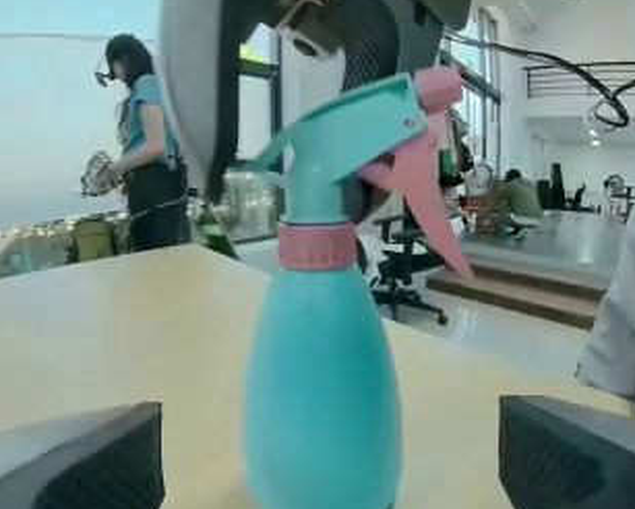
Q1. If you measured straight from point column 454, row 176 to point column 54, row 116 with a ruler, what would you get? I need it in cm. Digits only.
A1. 379.0

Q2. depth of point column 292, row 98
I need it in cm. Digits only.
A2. 249.4

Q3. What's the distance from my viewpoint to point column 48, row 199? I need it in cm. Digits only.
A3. 167.5

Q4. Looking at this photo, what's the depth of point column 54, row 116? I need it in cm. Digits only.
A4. 159.6

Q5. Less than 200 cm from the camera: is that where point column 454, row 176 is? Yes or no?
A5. no

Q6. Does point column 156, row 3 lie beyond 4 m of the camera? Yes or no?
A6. no

